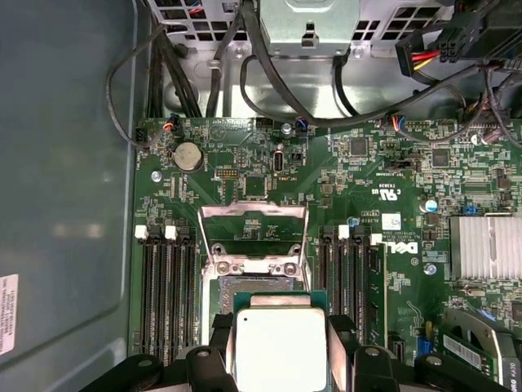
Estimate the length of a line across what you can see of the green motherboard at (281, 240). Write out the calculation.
Physical size ≈ 21.9 cm
Endpoints: (134, 240), (451, 242)
Apparent size = √((451 − 134)² + (242 − 240)²) = 317 px
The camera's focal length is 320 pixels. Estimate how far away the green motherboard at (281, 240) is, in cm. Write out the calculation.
Distance from the camera = focal length × physical size ÷ apparent size = 320 × 21.9 ÷ 317 = 22.1 cm
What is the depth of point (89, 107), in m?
0.179
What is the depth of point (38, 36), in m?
0.136
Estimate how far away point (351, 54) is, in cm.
24.9
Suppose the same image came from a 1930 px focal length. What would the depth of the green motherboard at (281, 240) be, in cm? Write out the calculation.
Distance from the camera = focal length × physical size ÷ apparent size = 1930 × 21.9 ÷ 317 = 133.3 cm
